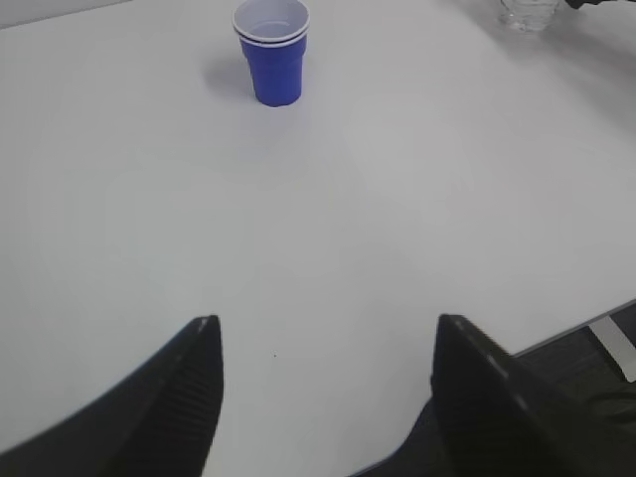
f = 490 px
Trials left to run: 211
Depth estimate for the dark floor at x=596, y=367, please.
~111.7 cm

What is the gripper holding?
Nothing

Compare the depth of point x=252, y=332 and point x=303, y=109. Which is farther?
Point x=303, y=109

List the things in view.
Blue cup, clear glass-like object, white table, dark floor, gripper fingers

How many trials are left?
211 trials

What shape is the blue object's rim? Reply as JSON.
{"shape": "round"}

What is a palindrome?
A palindrome is a word or phrase that reads the same forwards and backwards.

